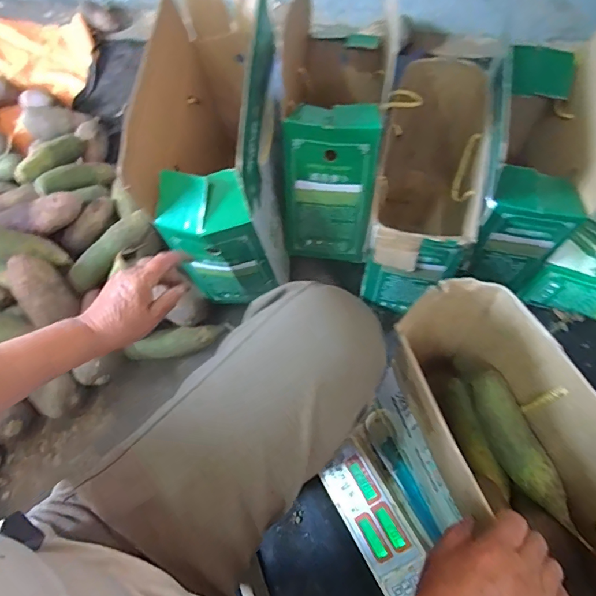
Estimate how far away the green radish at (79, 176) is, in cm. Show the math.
Opposite edges: (33, 184), (114, 169)
Physical span ≈ 17.3 cm
Apparent span = √((114 − 33)² + (184 − 169)²) = 82 px
Focal length ≈ 450 px
Distance from the camera = focal length × physical span / apparent span = 450 × 17.3 / 82 = 94.9 cm
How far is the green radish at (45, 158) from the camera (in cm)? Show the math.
Opposite edges: (14, 175), (84, 141)
Physical span ≈ 16.5 cm
Apparent span = √((84 − 14)² + (175 − 141)²) = 78 px
Distance from the camera = focal length × physical span / apparent span = 450 × 16.5 / 78 = 95.2 cm
